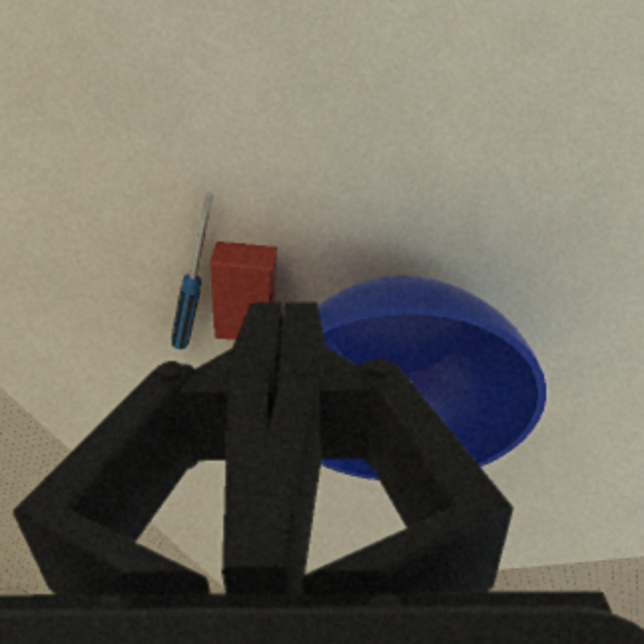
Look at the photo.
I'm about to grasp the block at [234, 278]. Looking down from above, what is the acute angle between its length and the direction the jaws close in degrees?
approximately 84 degrees
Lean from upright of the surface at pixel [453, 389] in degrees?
approximately 37 degrees
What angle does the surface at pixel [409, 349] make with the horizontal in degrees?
approximately 0 degrees
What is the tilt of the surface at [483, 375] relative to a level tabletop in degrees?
approximately 55 degrees
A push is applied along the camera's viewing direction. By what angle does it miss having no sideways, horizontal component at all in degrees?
approximately 44 degrees
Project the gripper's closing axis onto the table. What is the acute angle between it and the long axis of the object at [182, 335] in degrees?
approximately 72 degrees
